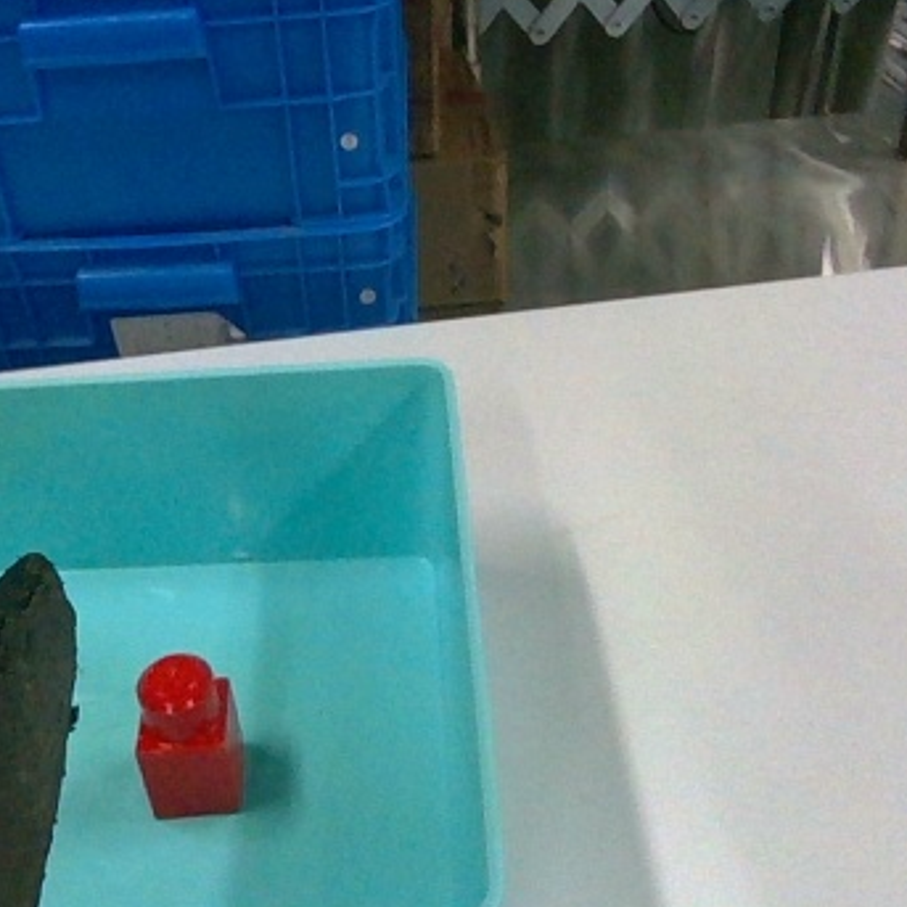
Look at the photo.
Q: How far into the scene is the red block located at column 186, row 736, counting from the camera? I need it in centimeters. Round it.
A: Approximately 36 centimeters.
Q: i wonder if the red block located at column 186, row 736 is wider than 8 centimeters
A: No.
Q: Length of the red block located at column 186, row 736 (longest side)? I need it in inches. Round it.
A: Approximately 2 inches.
